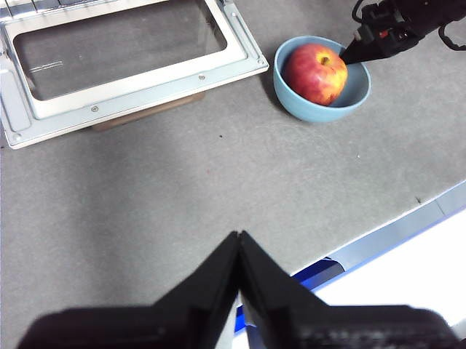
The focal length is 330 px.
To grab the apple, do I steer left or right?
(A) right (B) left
(A) right

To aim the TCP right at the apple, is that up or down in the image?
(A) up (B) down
(A) up

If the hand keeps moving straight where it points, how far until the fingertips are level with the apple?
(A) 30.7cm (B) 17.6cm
(A) 30.7cm

